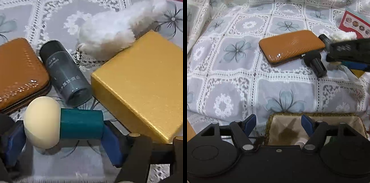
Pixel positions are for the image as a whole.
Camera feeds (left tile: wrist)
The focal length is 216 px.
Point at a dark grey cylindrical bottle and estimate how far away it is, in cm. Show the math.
Pixel: (66, 77)
Endpoints: (50, 82), (77, 65)
Span in the image = √((77 − 50)² + (82 − 65)²) = 32 px
True span ≈ 2.9 cm
Depth = focal length × true span / span in the image = 216 × 2.9 / 32 = 19.6 cm
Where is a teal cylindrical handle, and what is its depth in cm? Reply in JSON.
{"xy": [62, 126], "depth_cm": 12.9}
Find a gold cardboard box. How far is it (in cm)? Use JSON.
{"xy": [154, 82], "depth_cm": 16.3}
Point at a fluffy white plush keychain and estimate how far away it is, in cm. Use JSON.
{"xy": [113, 31], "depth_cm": 18.0}
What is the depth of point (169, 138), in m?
0.134
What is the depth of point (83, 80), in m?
0.184
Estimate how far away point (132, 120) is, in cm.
15.8
